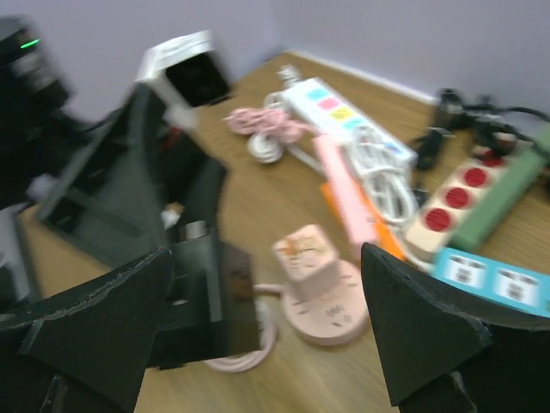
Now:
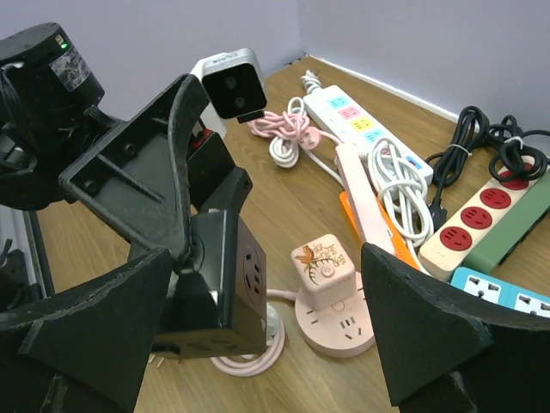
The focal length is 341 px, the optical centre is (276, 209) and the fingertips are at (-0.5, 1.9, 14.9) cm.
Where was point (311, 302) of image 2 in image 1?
[297, 293]
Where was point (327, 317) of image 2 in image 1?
[315, 306]
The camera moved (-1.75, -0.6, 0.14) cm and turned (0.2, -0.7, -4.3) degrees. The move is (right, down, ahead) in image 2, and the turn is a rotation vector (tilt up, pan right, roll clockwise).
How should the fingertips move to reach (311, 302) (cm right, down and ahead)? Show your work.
Same point in image 1: (297, 293)
Lens distortion: small
Corrected for the turn = (297, 293) rotated by (-0.2, 0.7, 4.3) degrees = (295, 296)
Parallax in x = 295 - 311 = -16 px
Pixels from centre = 295 - 276 = 19 px
Depth = (focal length * move right - pixels from centre * move ahead) / parallax = (341 * (-1.75) - 19 * 0.14) / (-16) = (-596.75 - 2.66) / (-16) = -599.41 / (-16) = 37.5 cm
Right of the camera = (x - centre x) * depth / focal length = (311 - 276) * 37.5 / 341 = 3.8 cm
Down from the camera = (y - centre y) * depth / focal length = (302 - 209) * 37.5 / 341 = 10.2 cm
Offset = (right, down, depth) - fingertips = (3.8, 10.2, 37.5) - (-0.5, 1.9, 14.9) = (4.3, 8.3, 22.6) cm
Between the fingers? no
